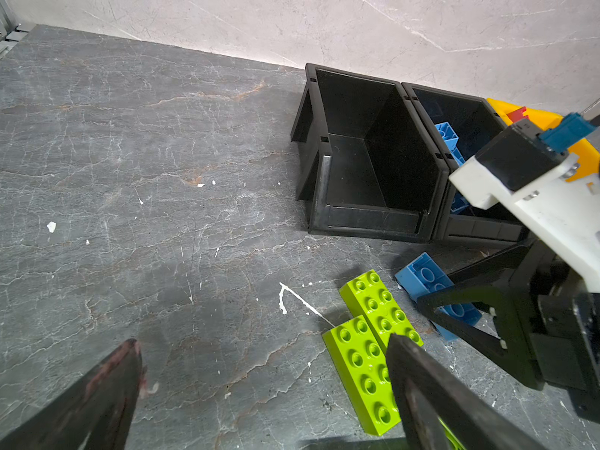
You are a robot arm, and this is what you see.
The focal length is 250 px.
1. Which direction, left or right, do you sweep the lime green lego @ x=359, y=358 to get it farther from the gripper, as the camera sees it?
right
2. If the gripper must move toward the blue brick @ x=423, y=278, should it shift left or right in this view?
right
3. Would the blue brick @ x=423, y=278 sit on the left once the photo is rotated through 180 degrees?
yes
